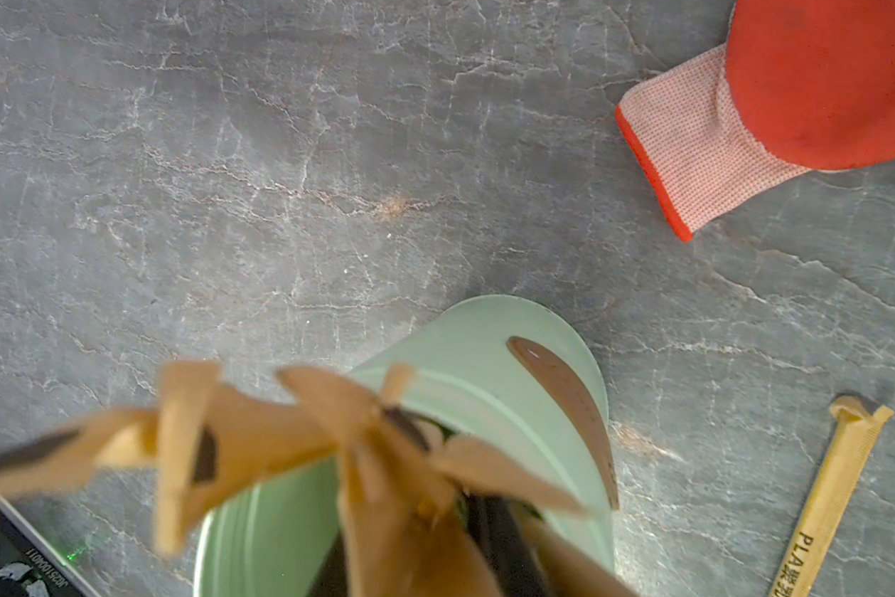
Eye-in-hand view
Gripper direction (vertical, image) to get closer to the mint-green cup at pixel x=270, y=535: down.
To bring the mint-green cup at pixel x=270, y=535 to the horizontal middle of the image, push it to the right.
